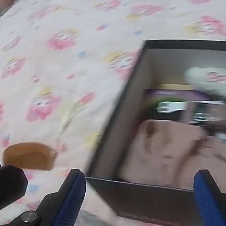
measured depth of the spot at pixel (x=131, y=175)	23.6 cm.
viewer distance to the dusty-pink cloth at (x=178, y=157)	22.5 cm.
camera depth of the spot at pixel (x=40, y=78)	51.7 cm.
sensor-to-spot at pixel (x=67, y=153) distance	36.5 cm.
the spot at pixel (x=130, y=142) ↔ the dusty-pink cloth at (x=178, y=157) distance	8.3 cm.
